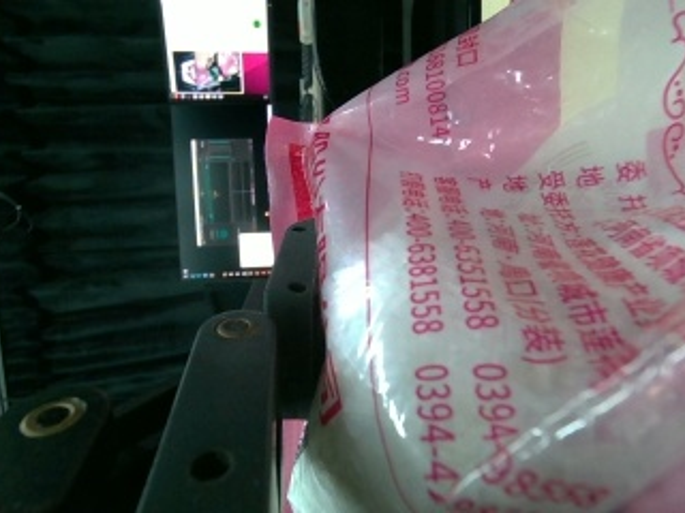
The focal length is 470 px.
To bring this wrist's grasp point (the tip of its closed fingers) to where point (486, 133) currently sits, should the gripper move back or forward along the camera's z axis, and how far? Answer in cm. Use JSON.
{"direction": "forward", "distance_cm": 4.9}

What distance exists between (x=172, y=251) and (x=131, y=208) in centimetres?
27.8

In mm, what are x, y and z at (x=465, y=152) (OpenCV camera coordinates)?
(43, -36, 160)

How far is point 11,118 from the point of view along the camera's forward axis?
219.3cm

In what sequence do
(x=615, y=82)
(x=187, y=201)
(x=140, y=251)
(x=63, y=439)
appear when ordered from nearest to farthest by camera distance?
(x=63, y=439) < (x=615, y=82) < (x=187, y=201) < (x=140, y=251)

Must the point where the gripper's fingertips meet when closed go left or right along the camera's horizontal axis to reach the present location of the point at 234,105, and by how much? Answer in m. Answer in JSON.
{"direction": "left", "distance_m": 0.436}

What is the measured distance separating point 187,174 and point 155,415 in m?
1.920

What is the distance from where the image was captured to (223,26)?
1804 millimetres

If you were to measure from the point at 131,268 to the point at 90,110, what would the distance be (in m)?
0.762

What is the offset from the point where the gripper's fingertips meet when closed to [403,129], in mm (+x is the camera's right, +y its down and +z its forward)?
(9, -53, 50)

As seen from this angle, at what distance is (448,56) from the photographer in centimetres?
16.8

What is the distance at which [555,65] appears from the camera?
0.158 m

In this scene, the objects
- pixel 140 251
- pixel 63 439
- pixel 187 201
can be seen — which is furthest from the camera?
pixel 140 251

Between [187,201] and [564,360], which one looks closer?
[564,360]

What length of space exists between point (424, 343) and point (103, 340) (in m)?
2.579

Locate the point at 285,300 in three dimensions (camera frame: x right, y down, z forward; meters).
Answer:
(-0.011, 0.009, 0.091)

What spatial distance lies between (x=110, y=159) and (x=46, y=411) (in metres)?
2.448

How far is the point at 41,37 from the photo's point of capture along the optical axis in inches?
84.41

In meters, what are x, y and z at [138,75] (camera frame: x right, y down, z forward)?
(-0.944, -0.838, 2.168)

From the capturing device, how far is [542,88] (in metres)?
0.160

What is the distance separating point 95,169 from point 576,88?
2.446 meters

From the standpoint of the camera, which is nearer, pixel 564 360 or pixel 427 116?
pixel 564 360

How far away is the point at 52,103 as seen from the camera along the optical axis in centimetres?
218.4

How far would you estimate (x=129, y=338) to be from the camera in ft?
7.607

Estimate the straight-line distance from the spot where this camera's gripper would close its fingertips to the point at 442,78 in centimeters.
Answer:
9.2

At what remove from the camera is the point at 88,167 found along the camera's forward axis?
222.5 centimetres

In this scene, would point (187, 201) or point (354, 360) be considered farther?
point (187, 201)
